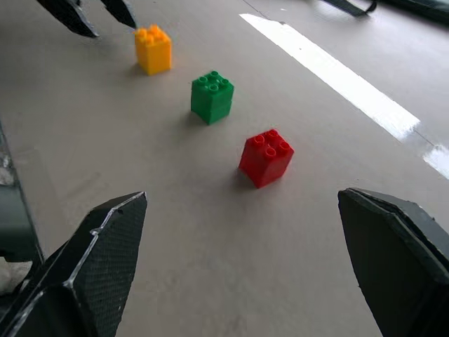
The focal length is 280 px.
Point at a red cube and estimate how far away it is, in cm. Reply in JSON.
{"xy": [265, 156], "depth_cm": 22.2}
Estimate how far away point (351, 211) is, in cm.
9.0
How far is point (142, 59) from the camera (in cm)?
31.8
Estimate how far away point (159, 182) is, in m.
0.237
